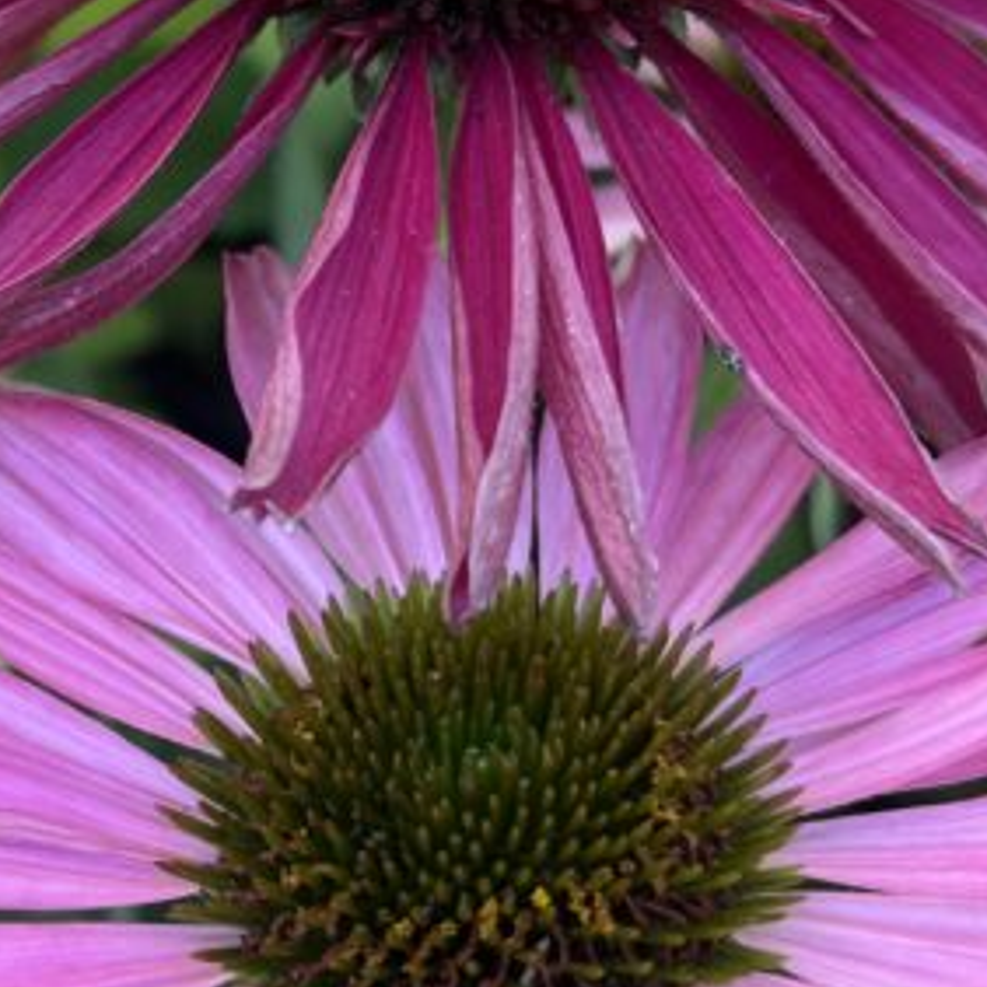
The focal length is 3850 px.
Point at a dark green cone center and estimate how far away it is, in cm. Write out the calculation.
Location: (488, 834)
Endpoints: (194, 834), (789, 827)
Size in pixels = √((789 - 194)² + (834 - 827)²) = 595 px
True size ≈ 3.4 cm
Distance = focal length × true size / size in pixels = 3850 × 3.4 / 595 = 22.0 cm
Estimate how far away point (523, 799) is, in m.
0.223
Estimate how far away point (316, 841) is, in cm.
22.5
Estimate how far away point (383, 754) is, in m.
0.226
